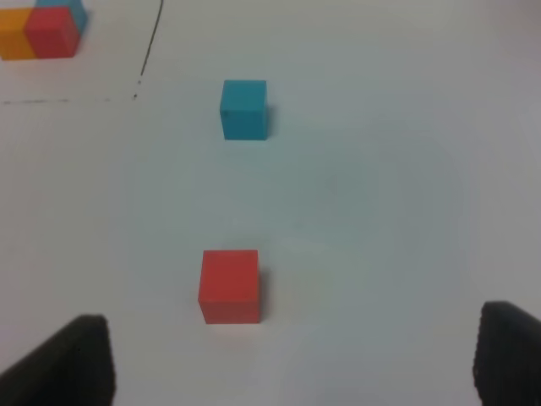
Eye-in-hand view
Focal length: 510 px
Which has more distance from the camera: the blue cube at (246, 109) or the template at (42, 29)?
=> template
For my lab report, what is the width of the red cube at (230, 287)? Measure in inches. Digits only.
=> 1.6
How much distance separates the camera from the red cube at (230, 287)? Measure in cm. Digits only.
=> 34.4
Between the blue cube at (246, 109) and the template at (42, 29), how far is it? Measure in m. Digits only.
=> 0.249
